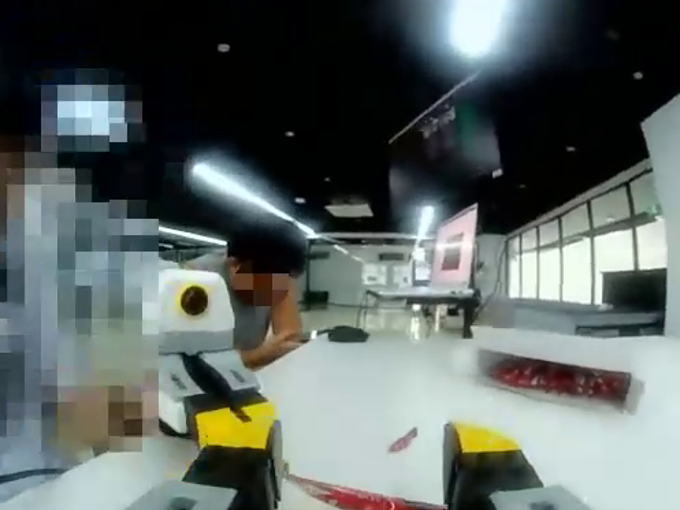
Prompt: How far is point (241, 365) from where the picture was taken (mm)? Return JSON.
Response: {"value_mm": 200}

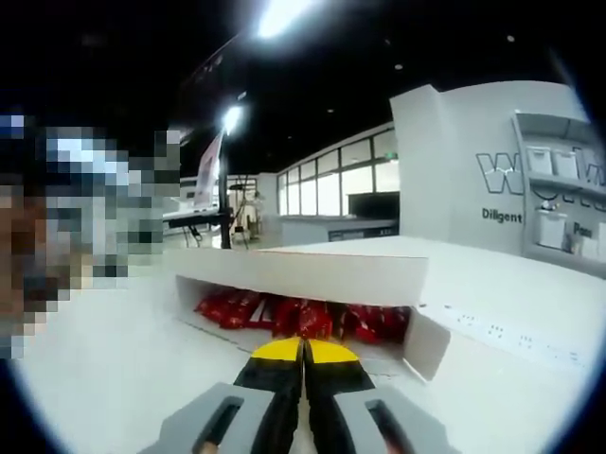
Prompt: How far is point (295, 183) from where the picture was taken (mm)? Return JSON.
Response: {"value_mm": 4833}

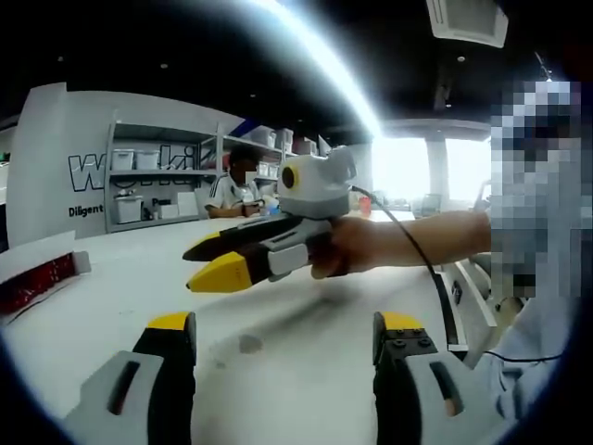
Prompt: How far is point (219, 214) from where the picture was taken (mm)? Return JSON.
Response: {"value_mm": 1249}

